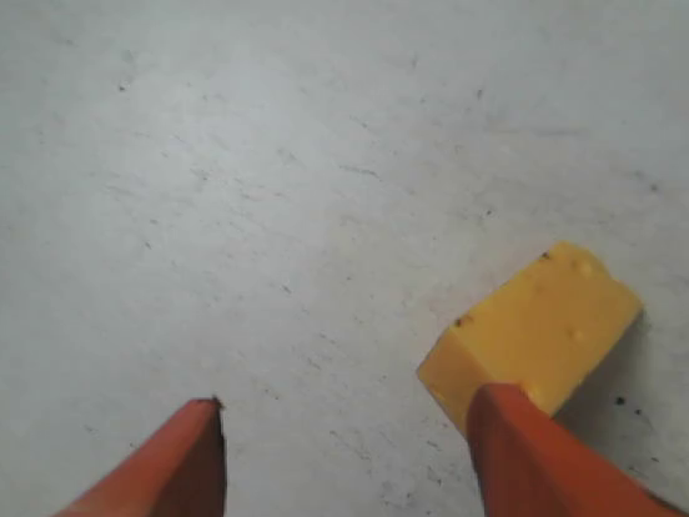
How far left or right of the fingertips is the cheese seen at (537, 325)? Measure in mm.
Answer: 51 mm to the right, roughly.
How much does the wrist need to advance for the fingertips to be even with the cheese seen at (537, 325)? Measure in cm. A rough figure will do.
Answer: 5 cm from the fingertips.
